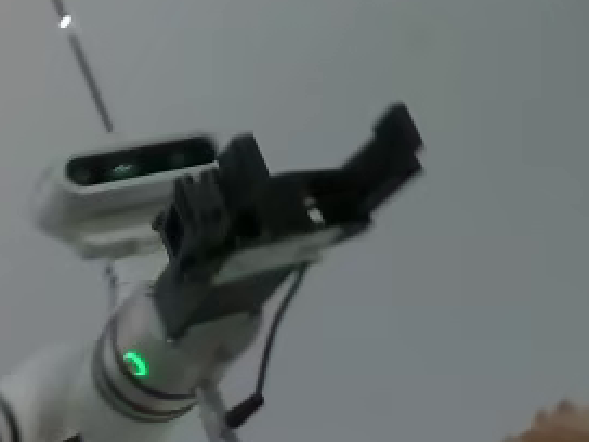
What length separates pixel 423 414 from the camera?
0.972 metres

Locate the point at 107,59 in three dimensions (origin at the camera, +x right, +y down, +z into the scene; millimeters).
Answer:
(-132, -114, 936)

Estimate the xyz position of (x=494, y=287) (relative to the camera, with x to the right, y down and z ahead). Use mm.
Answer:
(151, 50, 986)

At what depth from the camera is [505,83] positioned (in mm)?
991

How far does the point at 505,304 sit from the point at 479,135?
0.130m

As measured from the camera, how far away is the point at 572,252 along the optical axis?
998mm

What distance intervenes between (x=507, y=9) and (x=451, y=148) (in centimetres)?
11.8

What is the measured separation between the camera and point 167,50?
0.944m

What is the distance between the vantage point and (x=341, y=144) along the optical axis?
3.168 ft

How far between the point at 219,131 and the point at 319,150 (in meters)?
0.074

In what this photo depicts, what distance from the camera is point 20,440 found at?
2.189 ft

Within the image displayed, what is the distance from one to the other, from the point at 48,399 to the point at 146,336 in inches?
3.15

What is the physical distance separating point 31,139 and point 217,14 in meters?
0.158

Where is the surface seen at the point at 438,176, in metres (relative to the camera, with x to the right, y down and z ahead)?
(0.108, -0.033, 0.979)

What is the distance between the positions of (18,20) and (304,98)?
20.7cm

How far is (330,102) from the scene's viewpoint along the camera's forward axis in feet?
3.167

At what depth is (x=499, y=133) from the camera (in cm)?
98.9

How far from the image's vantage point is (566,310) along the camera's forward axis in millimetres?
995
